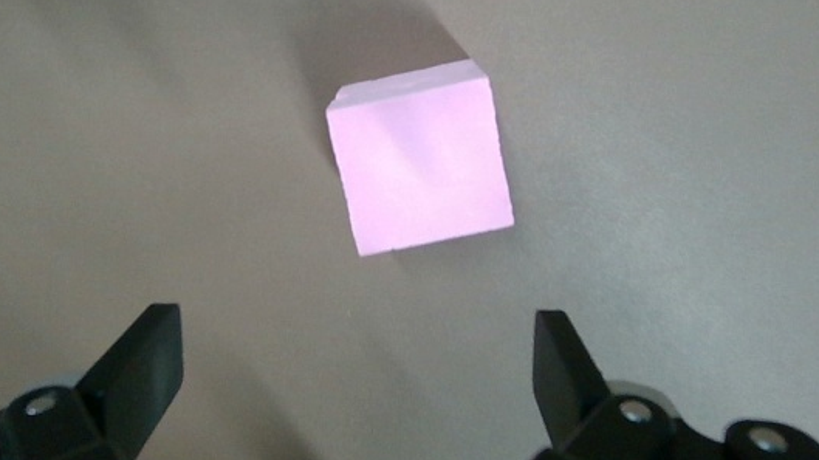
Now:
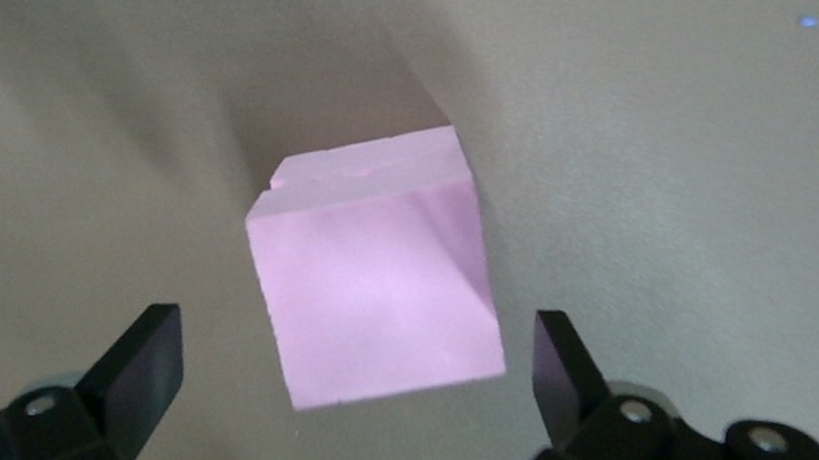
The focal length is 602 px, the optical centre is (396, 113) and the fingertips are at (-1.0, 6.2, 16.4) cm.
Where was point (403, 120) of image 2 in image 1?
[432, 56]
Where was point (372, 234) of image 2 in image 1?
[418, 123]
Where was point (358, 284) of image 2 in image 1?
[408, 159]
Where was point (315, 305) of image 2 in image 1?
[376, 174]
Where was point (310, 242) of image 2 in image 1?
[373, 128]
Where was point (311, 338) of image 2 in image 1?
[373, 199]
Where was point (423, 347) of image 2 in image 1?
[454, 206]
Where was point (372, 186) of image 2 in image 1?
[416, 90]
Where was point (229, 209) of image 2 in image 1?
[299, 129]
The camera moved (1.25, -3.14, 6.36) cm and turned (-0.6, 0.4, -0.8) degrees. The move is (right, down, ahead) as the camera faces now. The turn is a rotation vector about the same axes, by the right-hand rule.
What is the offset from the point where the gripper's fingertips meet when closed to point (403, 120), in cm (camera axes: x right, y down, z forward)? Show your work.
Same point in image 1: (432, 56)
Lens distortion: small
Without the rotation = (432, 56) rotated by (0.6, -0.4, 0.8) degrees = (429, 50)
Disparity in y = 50 − 120 = -70 px
Pixels from centre = 50 − 113 = -63 px
Depth = (focal length × move down − pixels from centre × move ahead) ÷ disparity = (602 × (-3.14) − (-63) × 6.36) ÷ (-70) = (-1890.28 − (-400.68)) ÷ (-70) = -1489.6 ÷ (-70) = 21.3 cm
Right of the camera = (x − centre x) × depth ÷ focal length = (403 − 396) × 21.3 ÷ 602 = 0.2 cm
Down from the camera = (y − centre y) × depth ÷ focal length = (120 − 113) × 21.3 ÷ 602 = 0.2 cm
From the fingertips = (right, down, depth) − fingertips = (0.2, 0.2, 21.3) − (-1.0, 6.2, 16.4) = (1.2, -6.0, 4.9) cm
Between the fingers? no
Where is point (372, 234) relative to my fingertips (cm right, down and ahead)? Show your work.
Same point in image 1: (418, 123)
Lens distortion: small
Without the rotation = (418, 123) rotated by (0.6, -0.4, 0.8) degrees = (414, 117)
Disparity in y = 117 − 234 = -117 px
Pixels from centre = 117 − 113 = 4 px
Depth = (focal length × move down − pixels from centre × move ahead) ÷ disparity = (602 × (-3.14) − 4 × 6.36) ÷ (-117) = (-1890.28 − 25.44) ÷ (-117) = -1915.72 ÷ (-117) = 16.4 cm
Right of the camera = (x − centre x) × depth ÷ focal length = (372 − 396) × 16.4 ÷ 602 = -0.7 cm
Down from the camera = (y − centre y) × depth ÷ focal length = (234 − 113) × 16.4 ÷ 602 = 3.3 cm
From the fingertips = (right, down, depth) − fingertips = (-0.7, 3.3, 16.4) − (-1.0, 6.2, 16.4) = (0.3, -2.9, 0.0) cm
Between the fingers? no
